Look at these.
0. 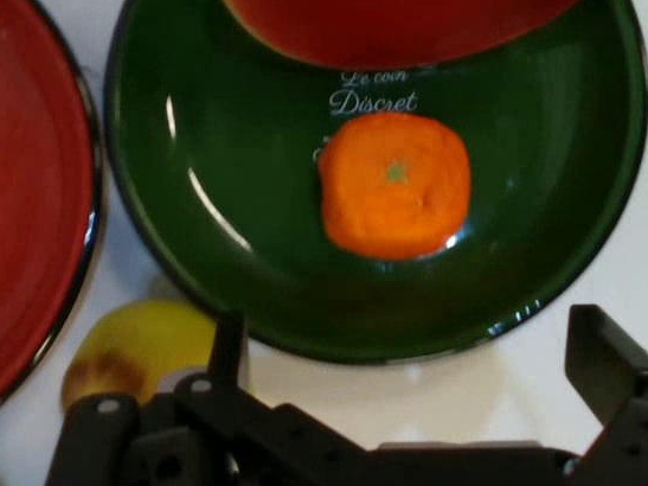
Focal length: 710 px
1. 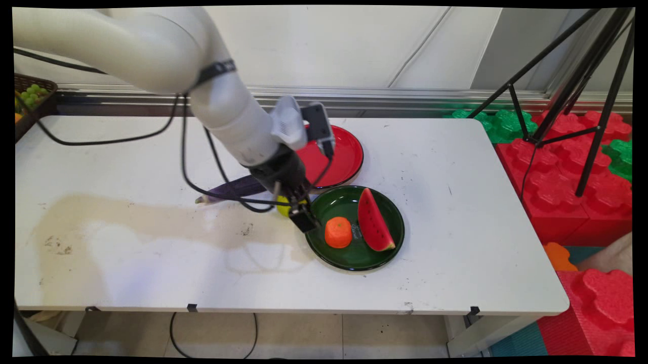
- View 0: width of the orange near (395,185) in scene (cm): 5.8
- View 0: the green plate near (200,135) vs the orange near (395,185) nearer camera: orange
